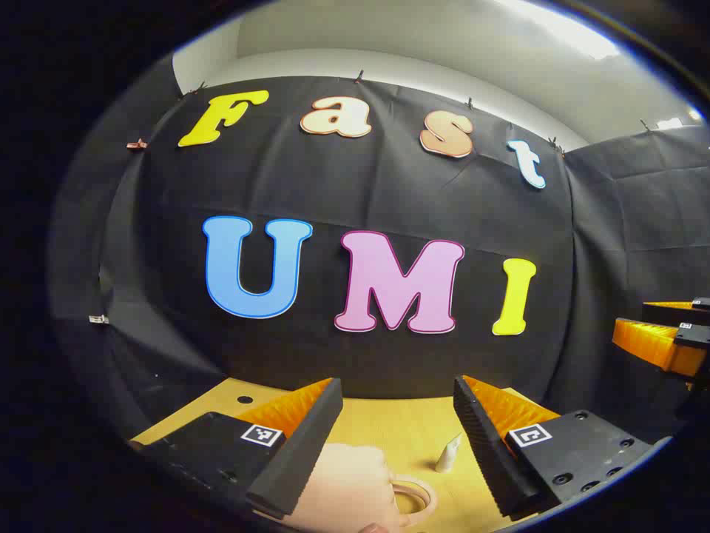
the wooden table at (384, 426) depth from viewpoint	53.3 cm
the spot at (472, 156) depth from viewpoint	68.6 cm
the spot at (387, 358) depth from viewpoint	65.8 cm
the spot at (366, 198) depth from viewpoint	64.3 cm
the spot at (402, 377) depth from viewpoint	66.2 cm
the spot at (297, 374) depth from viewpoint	67.9 cm
